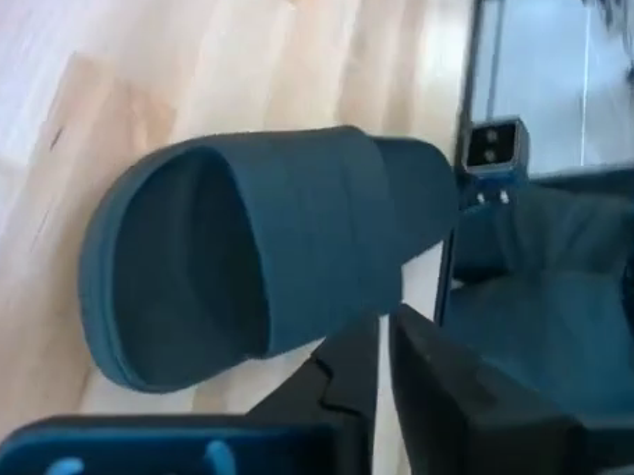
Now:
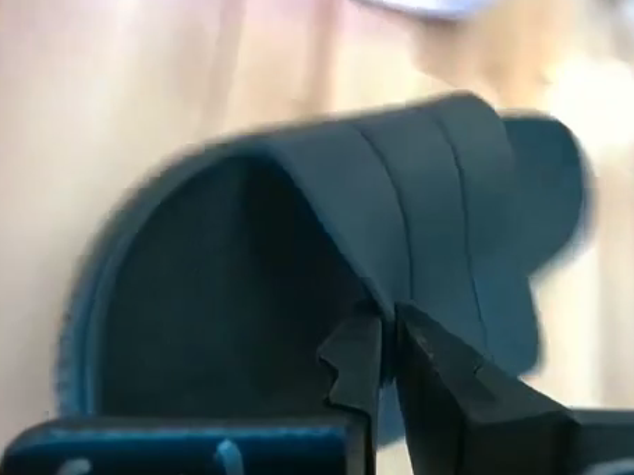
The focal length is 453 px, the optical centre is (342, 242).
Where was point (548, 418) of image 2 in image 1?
on the gripper
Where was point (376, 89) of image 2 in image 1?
out of view
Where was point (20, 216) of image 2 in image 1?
out of view
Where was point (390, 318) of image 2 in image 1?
on the gripper
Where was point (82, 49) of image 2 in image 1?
out of view
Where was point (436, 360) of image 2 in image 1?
on the gripper
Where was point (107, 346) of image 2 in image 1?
moved
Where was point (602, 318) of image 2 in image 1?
[364, 41]
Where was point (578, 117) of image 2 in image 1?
out of view
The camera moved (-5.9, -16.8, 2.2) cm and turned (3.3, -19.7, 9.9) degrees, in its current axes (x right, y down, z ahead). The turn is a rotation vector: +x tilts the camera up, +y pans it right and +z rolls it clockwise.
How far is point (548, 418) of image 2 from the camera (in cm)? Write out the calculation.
Same point in image 1: it moves with the camera, so can't triangulate
Depth by eye ≈ 3.8 cm
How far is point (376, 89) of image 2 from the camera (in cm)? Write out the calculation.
Same point in image 1: out of view, so can't triangulate
Depth by eye ≈ 21.2 cm
